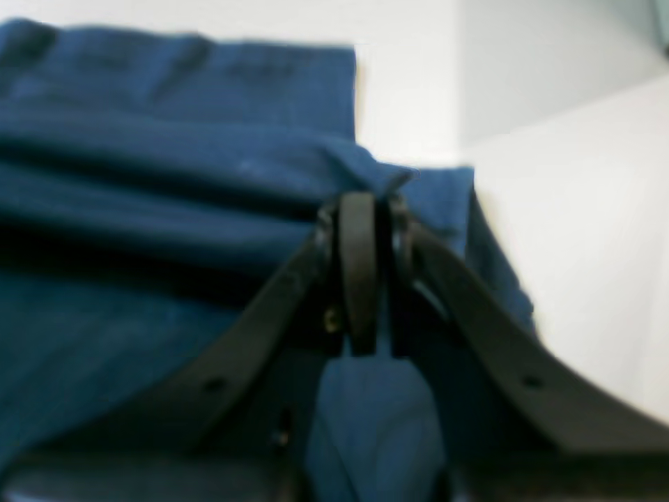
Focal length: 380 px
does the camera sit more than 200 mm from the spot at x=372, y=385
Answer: no
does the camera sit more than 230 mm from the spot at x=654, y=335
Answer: no
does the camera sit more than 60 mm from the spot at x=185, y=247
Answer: yes
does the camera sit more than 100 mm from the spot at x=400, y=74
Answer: yes
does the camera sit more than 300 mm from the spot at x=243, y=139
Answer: no
